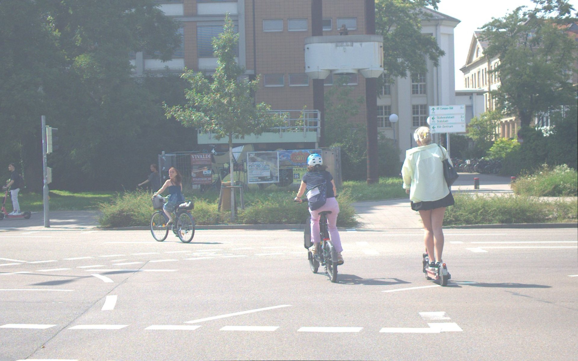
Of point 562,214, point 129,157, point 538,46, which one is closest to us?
point 562,214

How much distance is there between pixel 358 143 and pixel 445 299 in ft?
131

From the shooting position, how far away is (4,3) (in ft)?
131

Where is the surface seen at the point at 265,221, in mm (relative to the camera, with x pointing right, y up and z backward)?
(-610, -1285, -29732)

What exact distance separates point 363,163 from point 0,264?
33.9 metres

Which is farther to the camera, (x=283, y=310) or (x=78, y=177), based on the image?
(x=78, y=177)

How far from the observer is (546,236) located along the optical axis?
2276 cm

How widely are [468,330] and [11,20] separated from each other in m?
34.1

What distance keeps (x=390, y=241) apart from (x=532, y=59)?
44.8 metres

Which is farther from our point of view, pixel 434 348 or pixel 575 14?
pixel 575 14

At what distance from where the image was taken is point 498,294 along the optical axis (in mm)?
11137

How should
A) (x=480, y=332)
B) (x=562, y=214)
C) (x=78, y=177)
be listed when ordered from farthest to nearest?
1. (x=78, y=177)
2. (x=562, y=214)
3. (x=480, y=332)

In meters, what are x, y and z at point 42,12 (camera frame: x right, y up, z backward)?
(-9.60, 6.44, -40.57)

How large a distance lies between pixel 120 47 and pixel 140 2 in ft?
7.46

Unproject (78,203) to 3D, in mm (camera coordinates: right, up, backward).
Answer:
(-7898, -1015, -39094)

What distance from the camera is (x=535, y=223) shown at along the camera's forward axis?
27.7 m

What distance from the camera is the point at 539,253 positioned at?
17770mm

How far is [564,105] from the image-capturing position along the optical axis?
66.4m

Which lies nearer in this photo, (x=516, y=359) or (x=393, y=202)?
(x=516, y=359)

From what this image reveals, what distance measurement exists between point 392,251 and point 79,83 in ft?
83.6

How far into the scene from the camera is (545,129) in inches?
2451

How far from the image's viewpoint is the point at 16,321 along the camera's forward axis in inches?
393

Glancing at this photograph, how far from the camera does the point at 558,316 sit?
9.46m
